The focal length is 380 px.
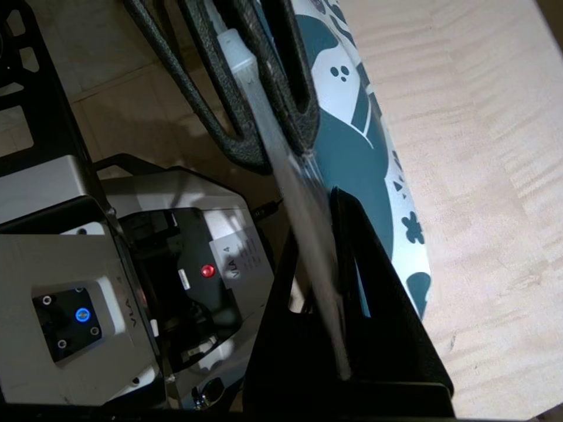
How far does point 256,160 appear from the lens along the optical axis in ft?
0.292

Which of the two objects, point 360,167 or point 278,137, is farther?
point 360,167

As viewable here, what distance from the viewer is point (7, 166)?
452 millimetres

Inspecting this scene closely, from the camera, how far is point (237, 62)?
84 mm

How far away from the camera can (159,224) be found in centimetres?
81.0

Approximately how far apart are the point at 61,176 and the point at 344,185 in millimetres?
432

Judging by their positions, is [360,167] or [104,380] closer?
[360,167]

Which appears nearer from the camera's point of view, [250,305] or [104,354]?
[104,354]

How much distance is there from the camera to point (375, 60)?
0.907 feet

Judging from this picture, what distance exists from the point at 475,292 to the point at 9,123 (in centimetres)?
53.8

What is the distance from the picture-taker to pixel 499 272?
0.263 m

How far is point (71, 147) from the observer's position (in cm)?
46.0

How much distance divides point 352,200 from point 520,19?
0.278 meters

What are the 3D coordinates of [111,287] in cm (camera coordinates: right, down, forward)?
(-18.1, 8.1, 41.0)

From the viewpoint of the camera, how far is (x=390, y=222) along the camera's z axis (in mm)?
123

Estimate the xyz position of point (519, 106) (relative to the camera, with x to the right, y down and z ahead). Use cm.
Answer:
(17.7, -7.8, 27.4)

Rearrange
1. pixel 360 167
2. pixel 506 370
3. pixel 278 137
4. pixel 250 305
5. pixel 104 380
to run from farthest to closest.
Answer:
pixel 250 305 → pixel 104 380 → pixel 506 370 → pixel 360 167 → pixel 278 137

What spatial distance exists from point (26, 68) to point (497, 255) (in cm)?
55.9

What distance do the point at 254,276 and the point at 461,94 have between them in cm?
56.2

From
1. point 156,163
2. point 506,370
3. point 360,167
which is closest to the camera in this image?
point 360,167

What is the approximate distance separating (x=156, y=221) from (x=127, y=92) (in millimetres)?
472

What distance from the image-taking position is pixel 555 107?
27.4cm

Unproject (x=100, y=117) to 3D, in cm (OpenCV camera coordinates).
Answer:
(-50.3, -26.2, 107.1)
